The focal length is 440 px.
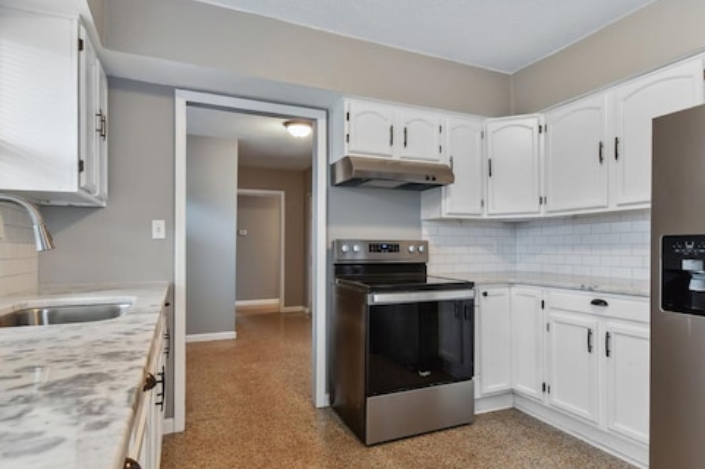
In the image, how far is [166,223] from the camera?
2743 millimetres

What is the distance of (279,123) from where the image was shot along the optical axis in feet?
16.0

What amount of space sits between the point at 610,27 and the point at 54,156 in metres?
3.03

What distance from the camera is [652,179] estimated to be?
1872 millimetres

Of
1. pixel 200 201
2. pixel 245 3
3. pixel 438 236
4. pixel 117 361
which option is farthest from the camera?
pixel 200 201

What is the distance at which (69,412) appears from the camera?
0.60m

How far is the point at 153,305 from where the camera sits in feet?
5.43

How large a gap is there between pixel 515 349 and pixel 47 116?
2.84 metres

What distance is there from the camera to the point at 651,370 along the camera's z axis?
182cm

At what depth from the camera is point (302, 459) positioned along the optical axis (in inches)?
90.1

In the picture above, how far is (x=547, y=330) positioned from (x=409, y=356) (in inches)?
35.2

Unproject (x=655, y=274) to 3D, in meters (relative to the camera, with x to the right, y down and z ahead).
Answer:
(1.33, 0.18, 1.82)

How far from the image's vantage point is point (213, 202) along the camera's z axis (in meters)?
5.33

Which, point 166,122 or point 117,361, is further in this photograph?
point 166,122

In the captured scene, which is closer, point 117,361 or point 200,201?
point 117,361

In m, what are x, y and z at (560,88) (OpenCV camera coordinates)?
(1.43, -0.99, 2.97)

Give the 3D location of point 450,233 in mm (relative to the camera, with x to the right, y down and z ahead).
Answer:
(765, -1, 3341)

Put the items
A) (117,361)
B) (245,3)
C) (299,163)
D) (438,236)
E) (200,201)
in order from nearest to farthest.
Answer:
(117,361), (245,3), (438,236), (200,201), (299,163)

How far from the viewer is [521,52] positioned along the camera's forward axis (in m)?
3.06

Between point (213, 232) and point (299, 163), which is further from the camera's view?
point (299, 163)

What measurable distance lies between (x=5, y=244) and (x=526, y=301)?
2.81 meters

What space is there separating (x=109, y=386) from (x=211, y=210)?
4.82m

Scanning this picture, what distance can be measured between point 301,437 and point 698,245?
224 centimetres
